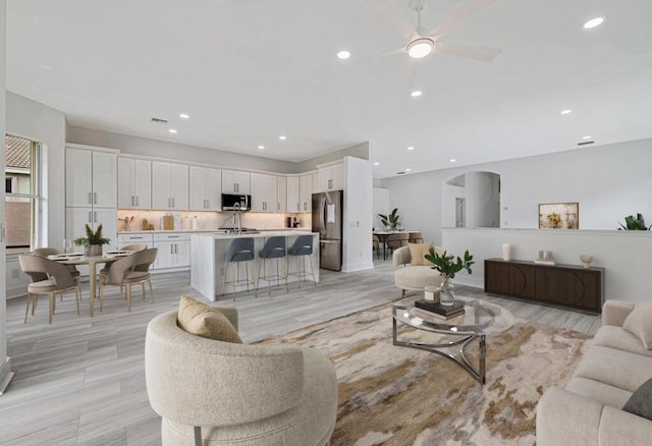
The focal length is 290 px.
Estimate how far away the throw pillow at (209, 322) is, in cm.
126.7
